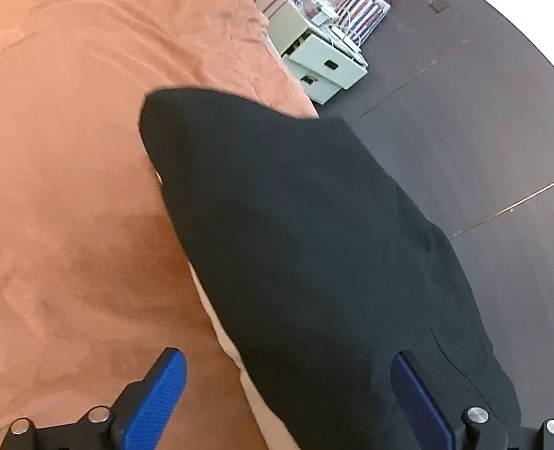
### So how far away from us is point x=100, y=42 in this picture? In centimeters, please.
29.8

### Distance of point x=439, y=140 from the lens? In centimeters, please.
108.6

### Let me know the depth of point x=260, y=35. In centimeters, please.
54.4

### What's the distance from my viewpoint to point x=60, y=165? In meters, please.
0.204

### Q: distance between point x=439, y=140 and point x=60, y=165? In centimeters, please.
124.7

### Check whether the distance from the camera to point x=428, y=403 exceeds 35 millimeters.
yep

